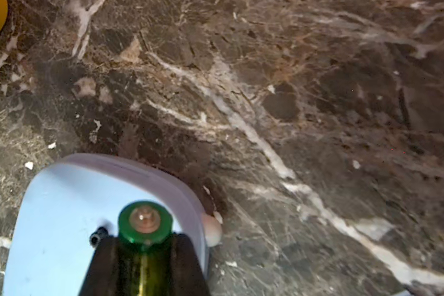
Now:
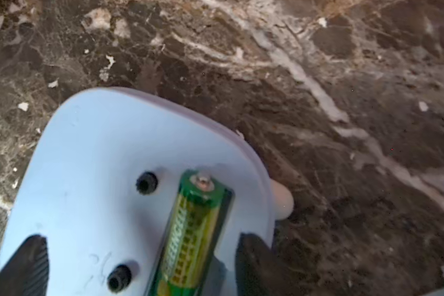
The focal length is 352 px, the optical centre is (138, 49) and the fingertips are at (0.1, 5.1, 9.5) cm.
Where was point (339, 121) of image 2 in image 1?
[287, 177]
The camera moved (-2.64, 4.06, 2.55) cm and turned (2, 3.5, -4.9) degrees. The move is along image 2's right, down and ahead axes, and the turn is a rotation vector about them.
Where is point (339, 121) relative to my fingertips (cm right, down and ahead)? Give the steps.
Match in image 1: (287, 177)
Lens distortion: small
With the camera's turn undone = (287, 177) rotated by (-2, -3.5, 4.9) degrees = (252, 199)
Shift in x = 252 - 339 = -87 px
Pixels from centre = 252 - 138 = 114 px
Depth = (focal length * move right - pixels from centre * move ahead) / shift = (352 * (-2.64) - 114 * 2.55) / (-87) = (-929.28 - 290.7) / (-87) = -1219.98 / (-87) = 14.0 cm
Right of the camera: about 8.0 cm
Down from the camera: about 2.6 cm
From the fingertips = (right, down, depth) - fingertips = (8.0, 2.6, 14.0) - (0.1, 5.1, 9.5) = (7.9, -2.5, 4.5) cm
Would closing now pinch that exact spot? no
